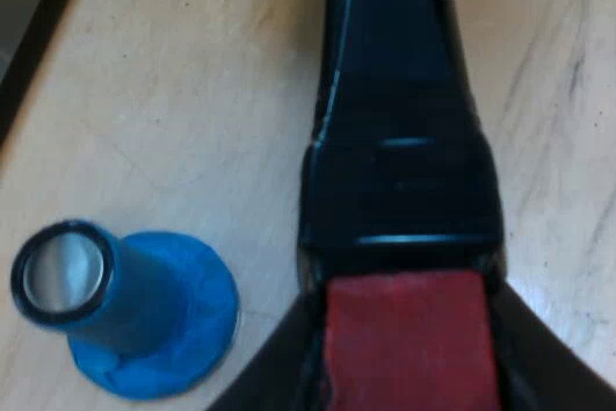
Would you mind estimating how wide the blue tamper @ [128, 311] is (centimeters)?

4.6 cm

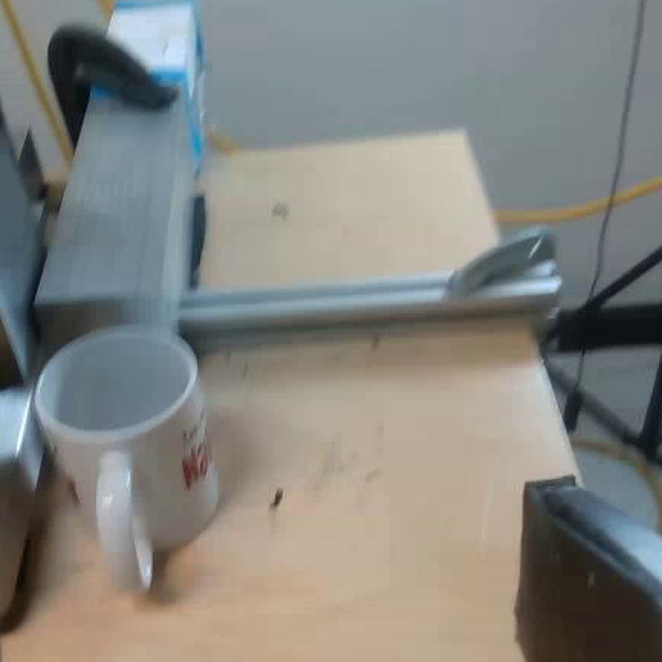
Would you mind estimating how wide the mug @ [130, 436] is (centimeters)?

7.3 cm

